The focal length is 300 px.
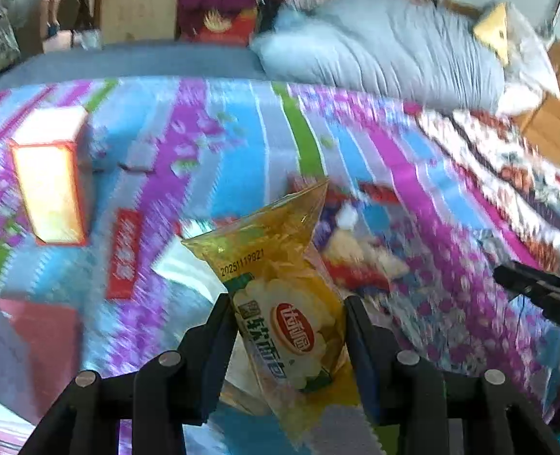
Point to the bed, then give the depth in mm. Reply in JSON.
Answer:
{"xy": [208, 132], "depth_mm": 512}

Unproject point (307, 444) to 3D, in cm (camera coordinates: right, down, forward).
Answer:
(2.1, 17.7, 19.6)

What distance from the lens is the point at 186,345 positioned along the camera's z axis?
0.084m

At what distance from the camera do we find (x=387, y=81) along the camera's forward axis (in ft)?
2.556

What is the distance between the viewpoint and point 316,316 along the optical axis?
0.103 metres

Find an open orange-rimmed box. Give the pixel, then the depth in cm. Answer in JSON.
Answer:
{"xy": [53, 180], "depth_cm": 22.8}

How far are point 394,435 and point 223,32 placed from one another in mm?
1712

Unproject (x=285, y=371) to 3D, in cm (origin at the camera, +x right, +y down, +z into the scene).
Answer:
(0.2, 5.2, 9.9)

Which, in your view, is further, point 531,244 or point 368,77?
point 368,77

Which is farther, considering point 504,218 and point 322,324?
point 504,218

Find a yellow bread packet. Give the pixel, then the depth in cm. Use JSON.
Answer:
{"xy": [285, 292], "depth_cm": 10.3}

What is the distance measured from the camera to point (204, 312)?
273 mm

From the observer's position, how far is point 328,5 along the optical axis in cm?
94.7

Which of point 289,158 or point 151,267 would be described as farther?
point 289,158

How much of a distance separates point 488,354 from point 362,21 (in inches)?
39.44

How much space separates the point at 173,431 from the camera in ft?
0.170

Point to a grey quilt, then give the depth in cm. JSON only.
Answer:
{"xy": [392, 40], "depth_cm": 75.6}

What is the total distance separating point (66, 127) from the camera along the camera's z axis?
222 mm

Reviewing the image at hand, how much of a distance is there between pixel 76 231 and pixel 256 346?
0.942 feet

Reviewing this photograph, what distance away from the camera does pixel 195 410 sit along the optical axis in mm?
63

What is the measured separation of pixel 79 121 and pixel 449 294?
48.4 centimetres
